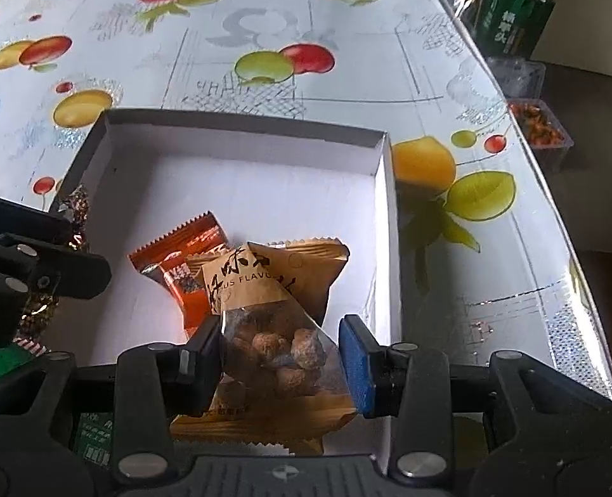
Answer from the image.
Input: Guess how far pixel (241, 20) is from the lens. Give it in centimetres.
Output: approx. 45.5 cm
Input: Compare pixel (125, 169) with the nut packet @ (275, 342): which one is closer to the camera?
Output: the nut packet @ (275, 342)
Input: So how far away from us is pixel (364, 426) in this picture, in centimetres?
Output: approx. 19.9 cm
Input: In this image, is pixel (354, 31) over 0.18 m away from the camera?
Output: yep
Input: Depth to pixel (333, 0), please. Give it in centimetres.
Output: approx. 49.1 cm
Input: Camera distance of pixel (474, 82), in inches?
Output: approx. 14.4 in
